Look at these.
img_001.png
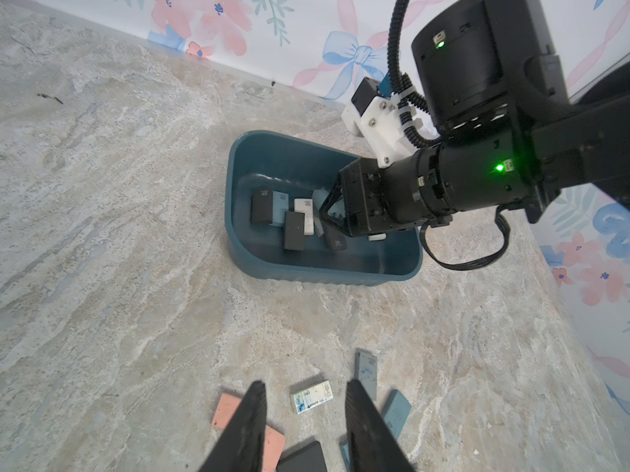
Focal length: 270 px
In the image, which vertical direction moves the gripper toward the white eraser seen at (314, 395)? Down
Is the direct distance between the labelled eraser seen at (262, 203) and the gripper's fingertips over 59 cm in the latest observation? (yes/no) No
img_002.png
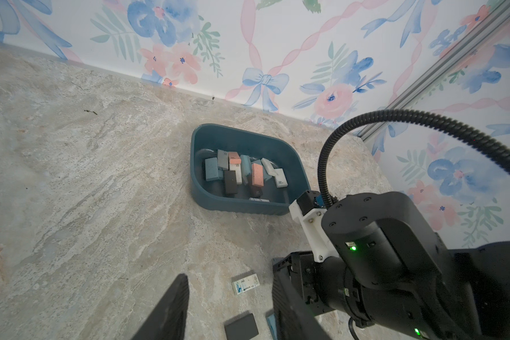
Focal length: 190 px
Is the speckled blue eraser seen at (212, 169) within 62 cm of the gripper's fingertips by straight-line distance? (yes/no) Yes
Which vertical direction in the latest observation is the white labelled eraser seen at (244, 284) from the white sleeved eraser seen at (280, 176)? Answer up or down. Down
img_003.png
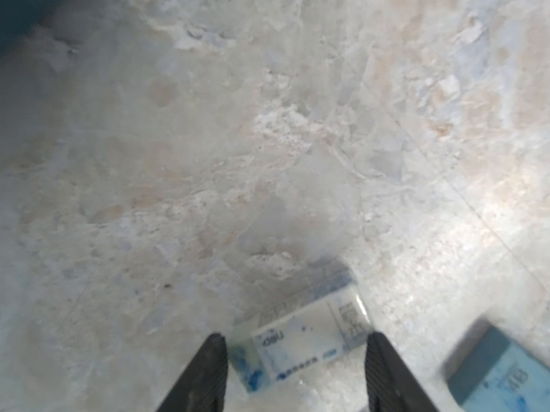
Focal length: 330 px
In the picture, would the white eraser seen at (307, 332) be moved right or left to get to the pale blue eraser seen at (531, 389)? Right
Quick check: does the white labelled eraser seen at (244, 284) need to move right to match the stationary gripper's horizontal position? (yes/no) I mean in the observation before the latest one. No
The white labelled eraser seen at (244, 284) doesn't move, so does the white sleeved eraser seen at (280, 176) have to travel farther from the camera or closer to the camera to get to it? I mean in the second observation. Closer
